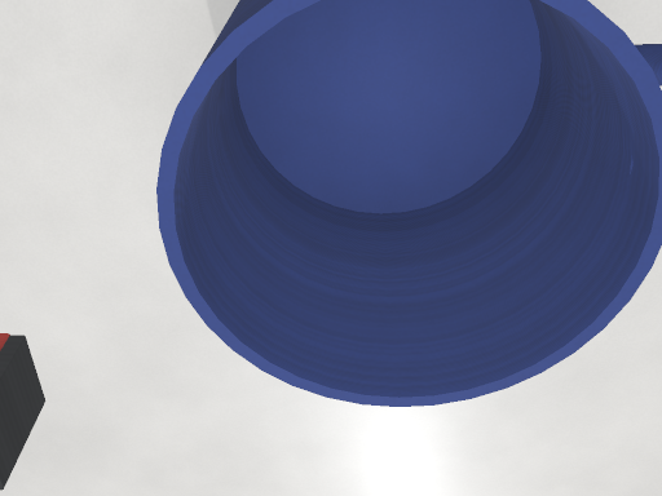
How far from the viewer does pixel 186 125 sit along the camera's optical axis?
0.106 metres

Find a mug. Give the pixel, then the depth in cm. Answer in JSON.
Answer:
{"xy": [414, 190], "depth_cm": 20.1}

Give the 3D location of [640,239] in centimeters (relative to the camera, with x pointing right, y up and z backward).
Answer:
(5.7, 0.2, -11.9)

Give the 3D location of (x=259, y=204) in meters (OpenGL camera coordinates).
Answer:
(-0.019, 0.012, -0.174)

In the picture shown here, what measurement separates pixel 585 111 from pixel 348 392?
8.2 centimetres

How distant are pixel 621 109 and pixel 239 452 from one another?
0.709 ft

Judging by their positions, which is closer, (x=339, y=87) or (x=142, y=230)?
(x=339, y=87)

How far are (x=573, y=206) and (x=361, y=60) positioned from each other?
7.1 cm

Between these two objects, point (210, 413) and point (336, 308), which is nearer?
point (336, 308)

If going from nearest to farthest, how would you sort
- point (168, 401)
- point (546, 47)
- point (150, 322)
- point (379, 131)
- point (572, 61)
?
point (572, 61), point (546, 47), point (379, 131), point (150, 322), point (168, 401)

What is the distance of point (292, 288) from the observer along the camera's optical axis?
0.523ft

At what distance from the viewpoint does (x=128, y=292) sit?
23.0 cm

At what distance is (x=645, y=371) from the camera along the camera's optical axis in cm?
24.7

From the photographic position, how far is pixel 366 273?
17.8 centimetres

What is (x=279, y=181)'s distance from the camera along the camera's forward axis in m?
0.195

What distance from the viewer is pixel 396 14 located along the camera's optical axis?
17.2 centimetres

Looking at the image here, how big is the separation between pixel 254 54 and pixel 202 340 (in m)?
0.112

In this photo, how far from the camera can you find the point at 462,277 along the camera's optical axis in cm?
16.9
